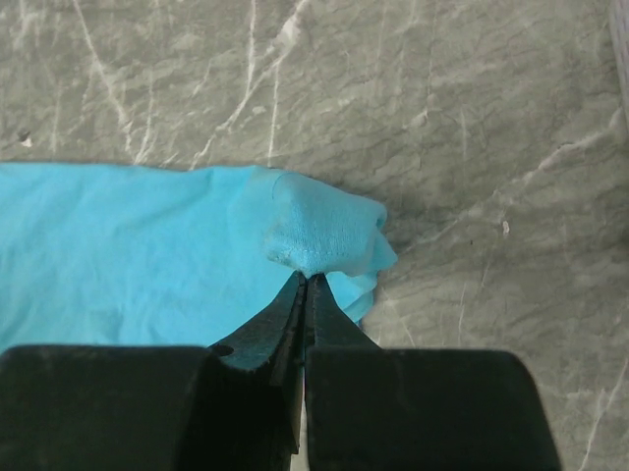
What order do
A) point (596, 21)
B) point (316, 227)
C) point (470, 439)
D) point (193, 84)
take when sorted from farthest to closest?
point (193, 84), point (596, 21), point (316, 227), point (470, 439)

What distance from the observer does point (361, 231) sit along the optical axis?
0.166 metres

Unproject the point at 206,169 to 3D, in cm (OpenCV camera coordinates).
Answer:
(-8.1, -4.5, 27.1)

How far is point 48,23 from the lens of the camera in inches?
11.73

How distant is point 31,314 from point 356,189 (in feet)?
0.953

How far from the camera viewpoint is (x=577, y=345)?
22.4 centimetres

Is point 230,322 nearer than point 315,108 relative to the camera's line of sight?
No

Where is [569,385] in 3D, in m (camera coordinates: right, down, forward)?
(0.146, 0.090, 0.226)

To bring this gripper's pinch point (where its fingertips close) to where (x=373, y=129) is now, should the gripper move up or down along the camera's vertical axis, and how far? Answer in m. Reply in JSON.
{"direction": "up", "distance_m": 0.085}

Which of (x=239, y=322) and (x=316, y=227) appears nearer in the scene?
(x=316, y=227)

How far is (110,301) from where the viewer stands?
0.300 m

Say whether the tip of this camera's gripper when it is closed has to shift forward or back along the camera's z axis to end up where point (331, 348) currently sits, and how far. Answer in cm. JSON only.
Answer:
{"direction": "back", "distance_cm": 11.5}

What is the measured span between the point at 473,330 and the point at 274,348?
0.635 ft

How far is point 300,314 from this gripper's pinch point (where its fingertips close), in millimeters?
47

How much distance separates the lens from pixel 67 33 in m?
0.295

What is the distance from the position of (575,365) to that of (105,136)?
13.97 inches

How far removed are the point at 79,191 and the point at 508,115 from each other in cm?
30.9

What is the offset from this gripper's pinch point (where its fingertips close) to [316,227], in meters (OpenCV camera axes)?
(0.003, -0.021, 0.003)

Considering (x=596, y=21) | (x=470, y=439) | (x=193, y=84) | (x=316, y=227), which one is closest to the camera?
(x=470, y=439)

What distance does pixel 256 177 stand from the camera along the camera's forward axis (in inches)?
10.06

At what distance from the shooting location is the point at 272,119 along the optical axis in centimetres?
25.9

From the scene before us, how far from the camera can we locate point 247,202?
0.257 m

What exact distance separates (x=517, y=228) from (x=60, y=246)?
335 millimetres

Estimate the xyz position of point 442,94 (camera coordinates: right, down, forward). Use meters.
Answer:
(0.073, -0.084, 0.233)

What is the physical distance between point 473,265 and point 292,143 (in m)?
0.139

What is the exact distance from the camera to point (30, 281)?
0.318m
